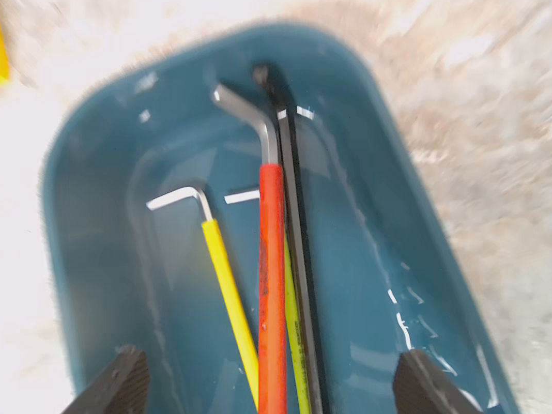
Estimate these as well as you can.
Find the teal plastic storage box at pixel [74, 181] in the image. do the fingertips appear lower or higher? lower
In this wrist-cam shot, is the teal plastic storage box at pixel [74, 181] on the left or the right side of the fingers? left
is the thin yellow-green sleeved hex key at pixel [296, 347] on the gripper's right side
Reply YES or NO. YES
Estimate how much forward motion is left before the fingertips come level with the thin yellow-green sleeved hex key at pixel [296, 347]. approx. 6.8cm
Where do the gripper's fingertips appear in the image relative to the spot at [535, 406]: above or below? above
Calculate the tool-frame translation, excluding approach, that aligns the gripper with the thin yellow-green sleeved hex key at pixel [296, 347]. right by 1.3cm, down by 8.6cm
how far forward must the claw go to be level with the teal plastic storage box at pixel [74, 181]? approx. 8.9cm
